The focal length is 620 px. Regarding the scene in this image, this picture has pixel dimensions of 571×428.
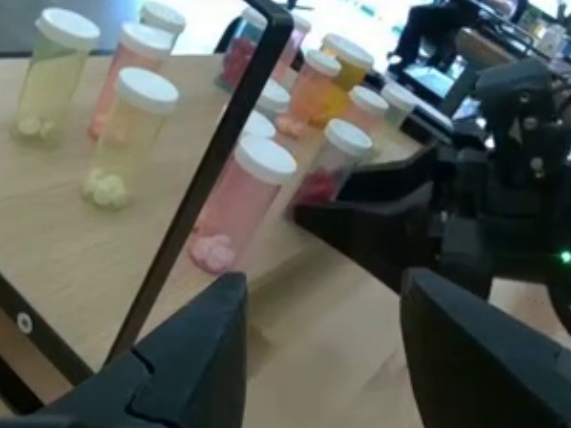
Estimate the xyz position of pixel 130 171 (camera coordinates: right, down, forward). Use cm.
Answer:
(-7.2, -2.0, 28.3)

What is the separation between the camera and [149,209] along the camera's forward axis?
30.1 centimetres

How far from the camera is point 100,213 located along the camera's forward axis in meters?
0.281

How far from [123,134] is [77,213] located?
4.1 centimetres

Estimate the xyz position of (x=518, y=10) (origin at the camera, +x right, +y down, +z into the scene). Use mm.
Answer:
(1129, -989, 2992)

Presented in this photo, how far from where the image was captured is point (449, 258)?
0.276m

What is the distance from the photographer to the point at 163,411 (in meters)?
0.061

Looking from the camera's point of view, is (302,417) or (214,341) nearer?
(214,341)

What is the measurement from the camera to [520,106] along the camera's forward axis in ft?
0.922

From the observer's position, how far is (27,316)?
0.733 feet

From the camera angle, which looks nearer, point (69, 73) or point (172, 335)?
point (172, 335)

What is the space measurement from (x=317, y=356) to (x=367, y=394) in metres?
0.033

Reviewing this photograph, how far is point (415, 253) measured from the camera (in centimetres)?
30.8

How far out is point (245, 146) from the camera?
26.1 centimetres

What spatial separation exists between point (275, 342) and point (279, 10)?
219 millimetres

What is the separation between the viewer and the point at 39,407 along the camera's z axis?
242 millimetres

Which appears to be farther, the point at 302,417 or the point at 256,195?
the point at 302,417

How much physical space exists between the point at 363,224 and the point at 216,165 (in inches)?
6.08

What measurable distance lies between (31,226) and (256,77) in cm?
13.8

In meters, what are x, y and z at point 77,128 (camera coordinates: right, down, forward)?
(-0.113, -0.046, 0.329)

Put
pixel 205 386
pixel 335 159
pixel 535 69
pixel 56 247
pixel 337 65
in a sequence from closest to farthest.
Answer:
pixel 205 386 → pixel 56 247 → pixel 535 69 → pixel 335 159 → pixel 337 65

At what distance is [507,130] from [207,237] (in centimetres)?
14.7

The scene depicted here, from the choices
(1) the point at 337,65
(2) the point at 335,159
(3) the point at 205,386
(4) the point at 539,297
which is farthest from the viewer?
(4) the point at 539,297
